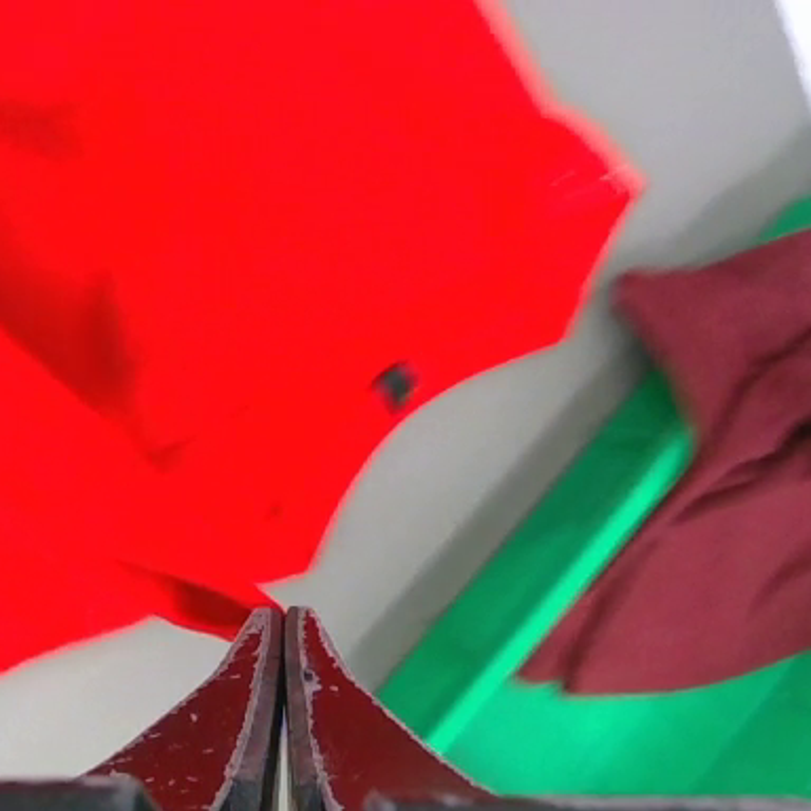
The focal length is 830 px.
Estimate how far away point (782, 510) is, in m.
0.422
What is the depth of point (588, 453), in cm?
39.0
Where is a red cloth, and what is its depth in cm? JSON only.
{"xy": [780, 343], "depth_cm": 33.4}
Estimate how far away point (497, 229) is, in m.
0.339
